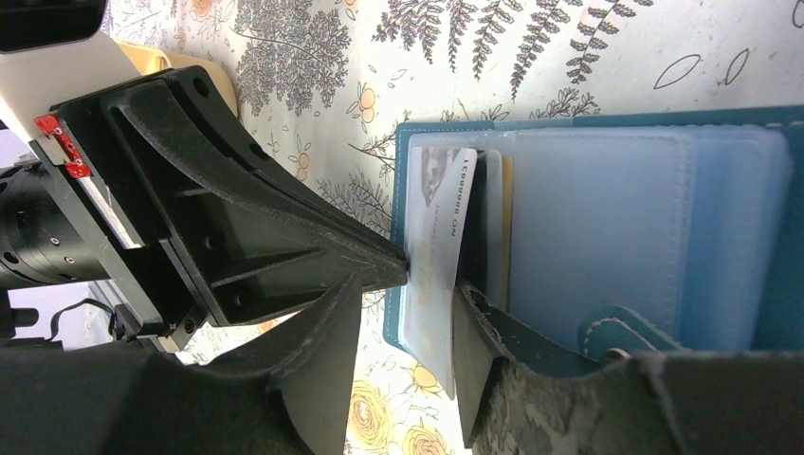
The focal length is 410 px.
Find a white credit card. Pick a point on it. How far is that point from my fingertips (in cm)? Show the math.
Where the fingertips would meet: pixel (403, 283), depth ≈ 14.9 cm
White credit card: pixel (439, 165), depth ≈ 14.6 cm
Forward = object depth - fingertip depth = 14.6 - 14.9 = -0.3 cm
Right of the fingertips ≈ 1.3 cm
Down from the fingertips ≈ -4.2 cm
Straight-line distance = √(forward² + right² + down²) = √((-0.3)² + 1.3² + (-4.2)²) = 4.4 cm
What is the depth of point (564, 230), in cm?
12.3
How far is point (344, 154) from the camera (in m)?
0.21
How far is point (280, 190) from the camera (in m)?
0.16
